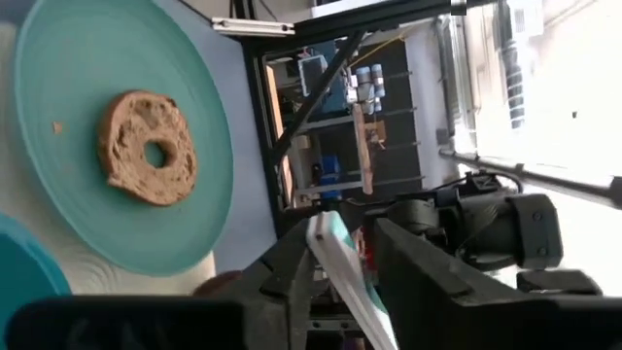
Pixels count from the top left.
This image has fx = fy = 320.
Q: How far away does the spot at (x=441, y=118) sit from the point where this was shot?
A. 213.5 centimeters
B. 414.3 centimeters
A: B
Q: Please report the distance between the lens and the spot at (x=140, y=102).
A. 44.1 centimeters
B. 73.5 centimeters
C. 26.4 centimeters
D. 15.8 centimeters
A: C
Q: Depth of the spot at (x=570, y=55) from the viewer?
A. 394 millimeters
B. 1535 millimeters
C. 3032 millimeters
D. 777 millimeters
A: C
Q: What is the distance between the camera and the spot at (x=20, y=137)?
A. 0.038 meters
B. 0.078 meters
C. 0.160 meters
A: C
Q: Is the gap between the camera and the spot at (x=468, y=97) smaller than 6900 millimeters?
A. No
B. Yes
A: B
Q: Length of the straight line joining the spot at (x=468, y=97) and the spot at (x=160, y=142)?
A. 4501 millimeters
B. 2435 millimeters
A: A
